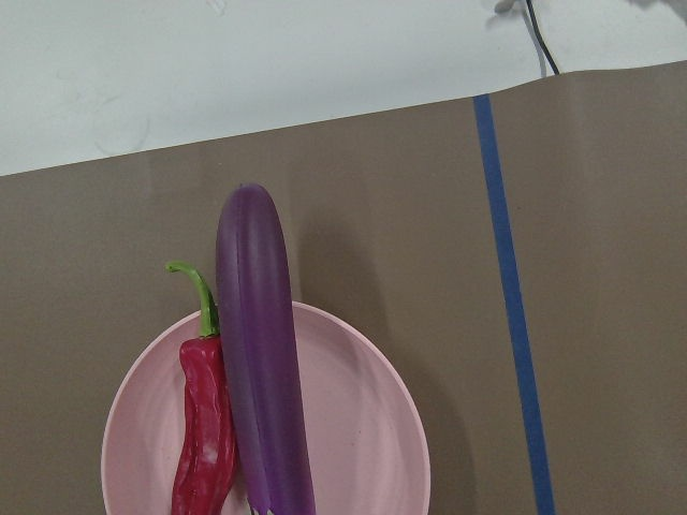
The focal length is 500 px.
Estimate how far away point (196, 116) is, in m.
0.47
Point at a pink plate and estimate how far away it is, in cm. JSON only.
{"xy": [368, 453], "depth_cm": 30.8}
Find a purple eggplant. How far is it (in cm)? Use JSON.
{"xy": [253, 287], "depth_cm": 26.3}
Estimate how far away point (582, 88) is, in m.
0.31
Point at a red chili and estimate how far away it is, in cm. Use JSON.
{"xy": [206, 471], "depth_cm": 28.9}
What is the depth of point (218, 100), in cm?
46.3
